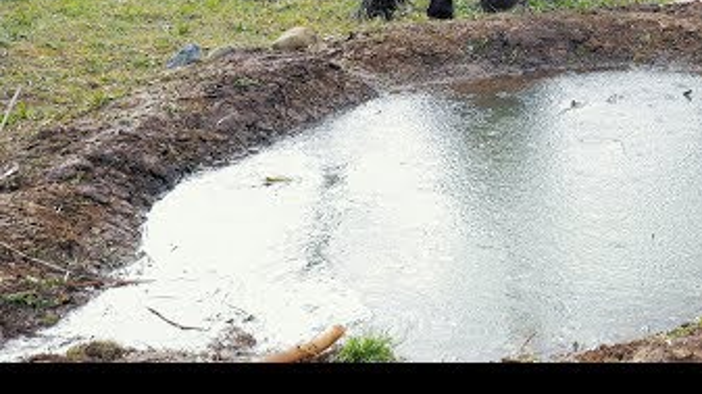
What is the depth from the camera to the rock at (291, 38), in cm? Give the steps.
Edge pixels: (271, 43), (317, 38)
Actual size across the view ≈ 28.8 cm
Size in pixels = sqrt((317 - 271)^2 + (43 - 38)^2) = 46 px
Focal length ≈ 1200 px
Depth = focal length * actual size / size in pixels = 1200 * 28.8 / 46 = 751.3 cm
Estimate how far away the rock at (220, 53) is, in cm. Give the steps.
Edge pixels: (206, 56), (235, 48)
Actual size across the view ≈ 18.2 cm
Size in pixels = sqrt((235 - 206)^2 + (56 - 48)^2) = 30 px
Depth = focal length * actual size / size in pixels = 1200 * 18.2 / 30 = 728.0 cm
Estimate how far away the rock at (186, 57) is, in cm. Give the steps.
Edge pixels: (166, 63), (202, 50)
Actual size across the view ≈ 23.5 cm
Size in pixels = sqrt((202 - 166)^2 + (63 - 50)^2) = 38 px
Depth = focal length * actual size / size in pixels = 1200 * 23.5 / 38 = 742.1 cm
